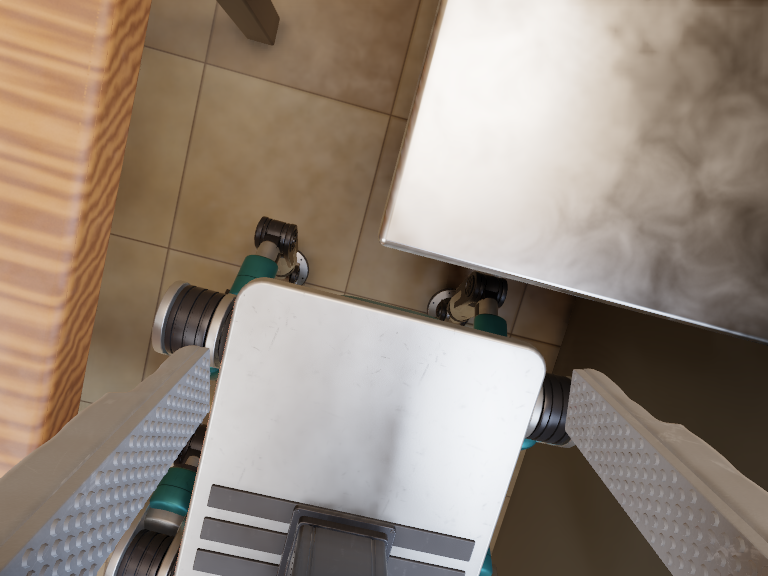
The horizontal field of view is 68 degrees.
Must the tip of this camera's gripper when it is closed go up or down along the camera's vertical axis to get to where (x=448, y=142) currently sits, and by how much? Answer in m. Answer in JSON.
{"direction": "up", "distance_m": 0.169}

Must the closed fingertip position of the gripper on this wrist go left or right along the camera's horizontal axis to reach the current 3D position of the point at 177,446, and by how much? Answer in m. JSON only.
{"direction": "left", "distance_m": 0.064}

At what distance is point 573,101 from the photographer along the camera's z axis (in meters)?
0.515

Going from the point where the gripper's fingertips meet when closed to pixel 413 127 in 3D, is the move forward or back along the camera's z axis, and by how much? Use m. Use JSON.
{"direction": "forward", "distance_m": 0.309}

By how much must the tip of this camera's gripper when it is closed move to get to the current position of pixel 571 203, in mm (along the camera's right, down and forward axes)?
(173, -115, 327)

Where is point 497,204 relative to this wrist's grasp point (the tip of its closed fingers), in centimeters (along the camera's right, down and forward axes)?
(10.3, -11.4, 32.5)

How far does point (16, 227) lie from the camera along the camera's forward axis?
0.477 m

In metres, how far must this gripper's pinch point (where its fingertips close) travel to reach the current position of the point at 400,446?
0.470

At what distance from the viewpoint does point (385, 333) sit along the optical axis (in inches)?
24.62

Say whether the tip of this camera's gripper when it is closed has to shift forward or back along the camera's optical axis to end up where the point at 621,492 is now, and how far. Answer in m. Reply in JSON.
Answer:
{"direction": "back", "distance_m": 0.043}

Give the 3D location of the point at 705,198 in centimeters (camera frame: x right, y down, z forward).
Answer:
(30.3, -8.4, 53.7)

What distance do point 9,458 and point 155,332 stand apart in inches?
7.92

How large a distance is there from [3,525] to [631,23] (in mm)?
568

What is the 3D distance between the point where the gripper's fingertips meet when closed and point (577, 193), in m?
0.392

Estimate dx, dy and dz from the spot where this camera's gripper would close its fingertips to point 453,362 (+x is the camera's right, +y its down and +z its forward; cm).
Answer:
(7.5, 4.7, 43.0)

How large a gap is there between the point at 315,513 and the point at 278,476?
6.0 centimetres

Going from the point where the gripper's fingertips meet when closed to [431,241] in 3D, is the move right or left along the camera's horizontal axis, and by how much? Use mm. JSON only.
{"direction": "right", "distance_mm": 42}

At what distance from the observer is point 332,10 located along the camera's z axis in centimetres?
117.9

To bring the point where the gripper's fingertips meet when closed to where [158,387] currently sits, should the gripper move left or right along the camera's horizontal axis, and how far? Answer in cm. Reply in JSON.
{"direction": "left", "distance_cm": 6.6}

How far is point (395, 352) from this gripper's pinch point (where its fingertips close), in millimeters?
426
